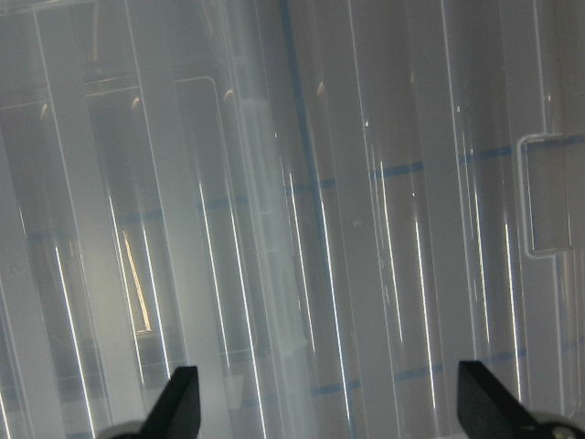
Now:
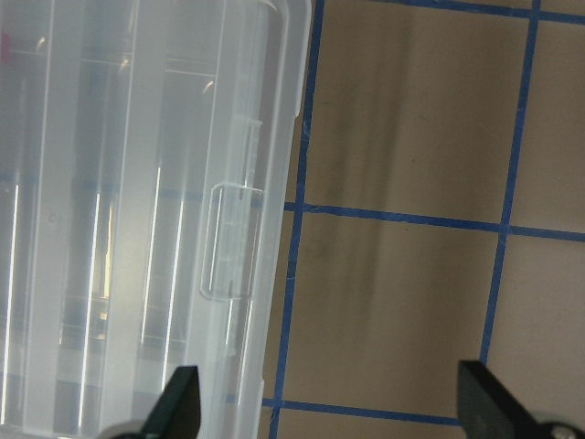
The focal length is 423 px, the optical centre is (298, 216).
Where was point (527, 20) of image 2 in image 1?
out of view
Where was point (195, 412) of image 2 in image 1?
on the gripper
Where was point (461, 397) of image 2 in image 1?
on the gripper
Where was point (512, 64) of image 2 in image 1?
out of view
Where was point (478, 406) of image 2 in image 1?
on the gripper
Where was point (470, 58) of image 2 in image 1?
out of view
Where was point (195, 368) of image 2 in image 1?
on the gripper
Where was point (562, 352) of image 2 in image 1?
out of view
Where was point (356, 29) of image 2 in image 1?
out of view
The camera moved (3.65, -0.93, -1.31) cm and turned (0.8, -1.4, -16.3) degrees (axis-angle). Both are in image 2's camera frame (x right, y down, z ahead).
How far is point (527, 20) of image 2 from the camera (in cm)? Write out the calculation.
Same point in image 1: out of view, so can't triangulate
Depth by eye ≈ 46.4 cm
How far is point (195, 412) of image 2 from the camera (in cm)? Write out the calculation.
Same point in image 1: it moves with the camera, so can't triangulate
Depth by eye ≈ 13.8 cm
